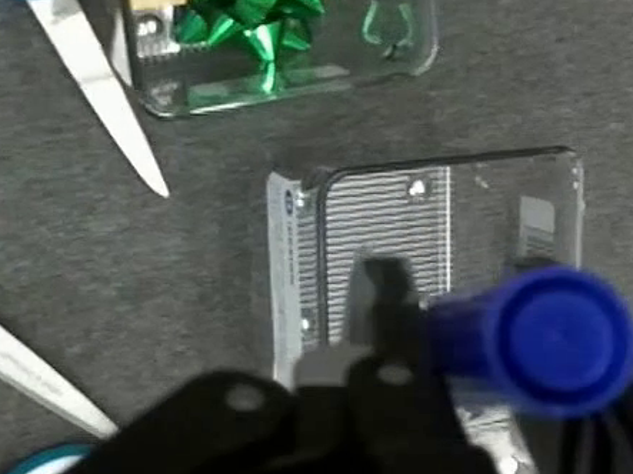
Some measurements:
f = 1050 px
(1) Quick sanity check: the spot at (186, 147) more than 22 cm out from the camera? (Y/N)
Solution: Y
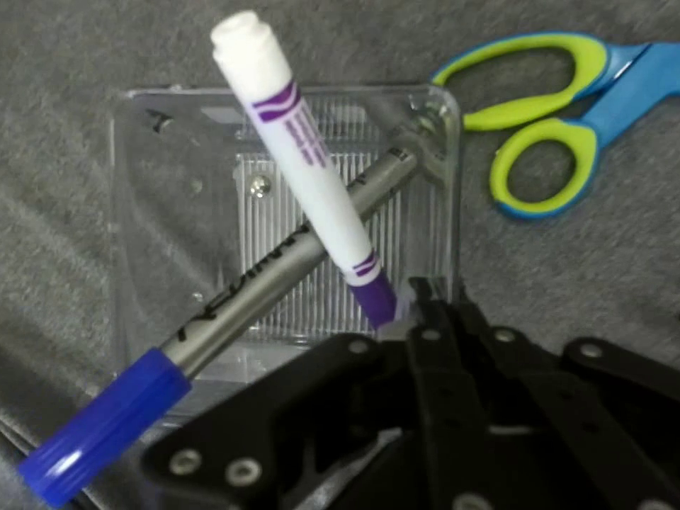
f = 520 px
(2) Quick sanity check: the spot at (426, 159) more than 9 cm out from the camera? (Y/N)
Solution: Y
